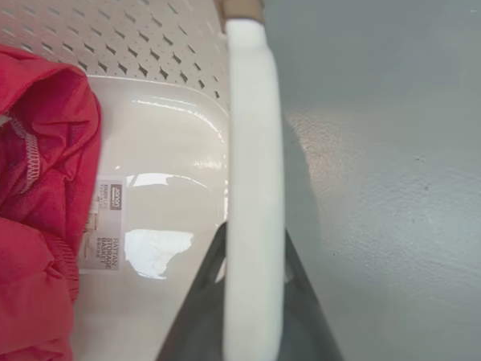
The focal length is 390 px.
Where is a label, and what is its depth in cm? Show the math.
Position in the image: (102, 252)
Endpoints: (101, 271), (102, 179)
Apparent size = √((102 - 101)² + (271 - 179)²) = 92 px
Real size ≈ 5.1 cm
Depth = focal length × real size / apparent size = 390 × 5.1 / 92 = 21.6 cm
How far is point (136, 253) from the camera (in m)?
0.216
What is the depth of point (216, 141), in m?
0.216
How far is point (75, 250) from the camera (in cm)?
21.0
